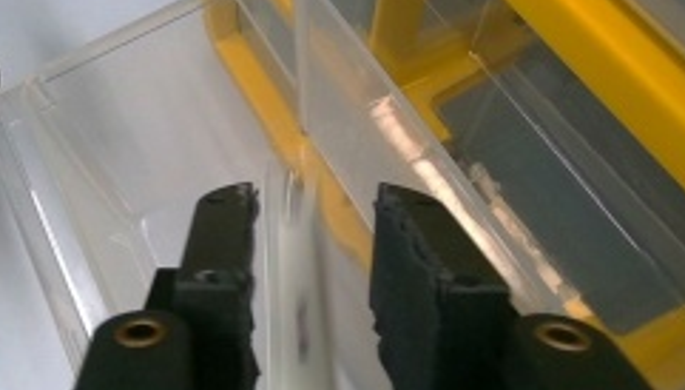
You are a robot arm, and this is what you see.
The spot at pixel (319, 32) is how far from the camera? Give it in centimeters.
Approx. 14.9cm.

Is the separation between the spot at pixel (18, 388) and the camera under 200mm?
No.

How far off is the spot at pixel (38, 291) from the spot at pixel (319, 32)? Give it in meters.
Approx. 0.230m.

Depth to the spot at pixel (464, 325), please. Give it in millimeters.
Approx. 73mm.

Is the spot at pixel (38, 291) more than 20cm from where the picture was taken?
Yes.

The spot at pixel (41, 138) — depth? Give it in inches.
Approx. 4.8in.

